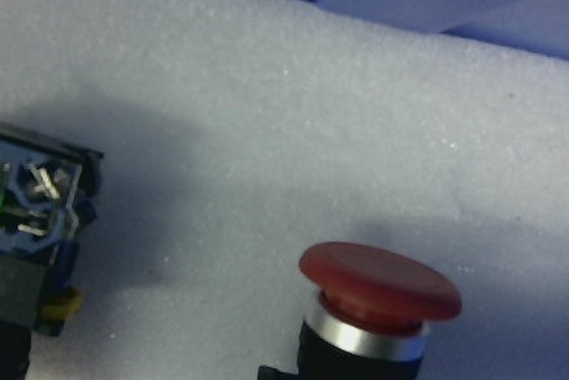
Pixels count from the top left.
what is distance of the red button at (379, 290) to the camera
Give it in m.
0.134 m from the camera.

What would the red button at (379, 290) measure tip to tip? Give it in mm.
Roughly 37 mm at its longest.

